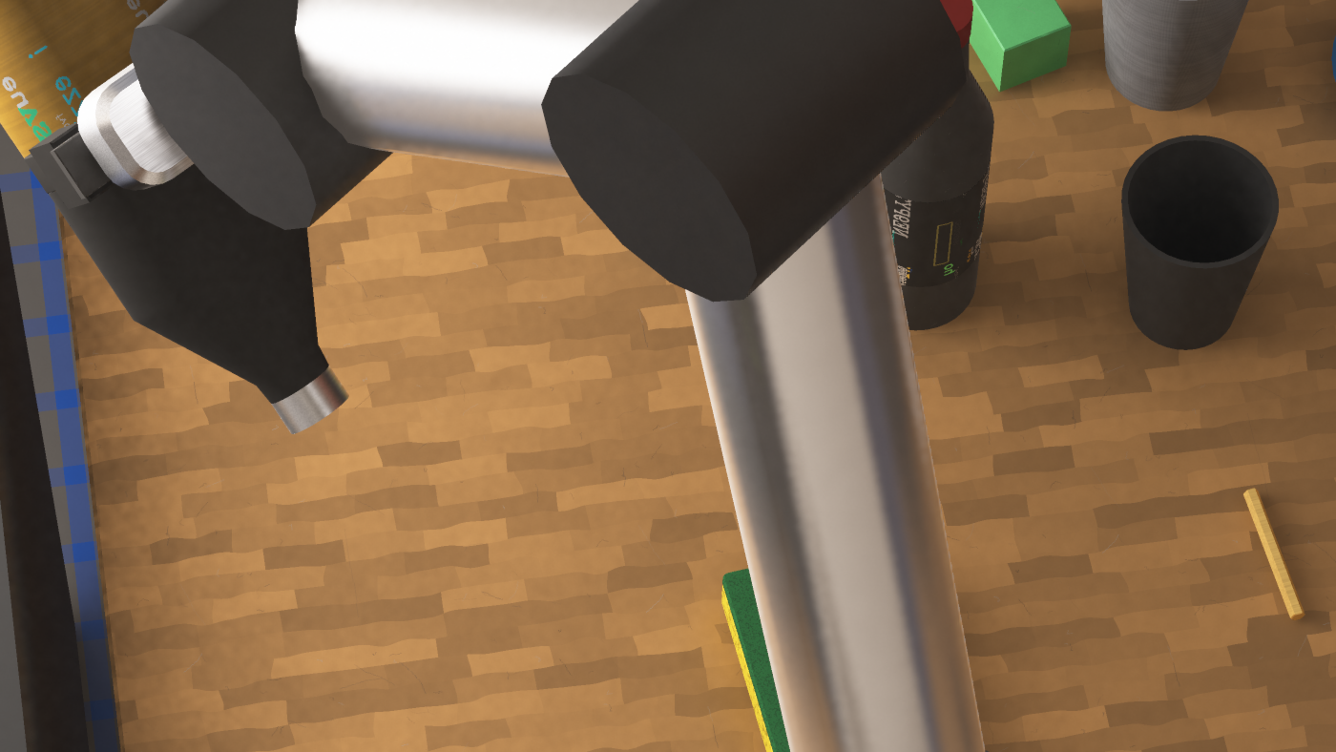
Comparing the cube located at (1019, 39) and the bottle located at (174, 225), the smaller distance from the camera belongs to the bottle.
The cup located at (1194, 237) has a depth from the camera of two hundred sixty-nine centimetres.
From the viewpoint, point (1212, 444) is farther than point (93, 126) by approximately forty-one centimetres.
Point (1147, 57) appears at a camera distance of two hundred seventy-one centimetres.
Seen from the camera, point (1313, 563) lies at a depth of two hundred sixty-three centimetres.
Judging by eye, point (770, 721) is two hundred fifty-six centimetres from the camera.
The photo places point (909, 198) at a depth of two hundred fifty-nine centimetres.
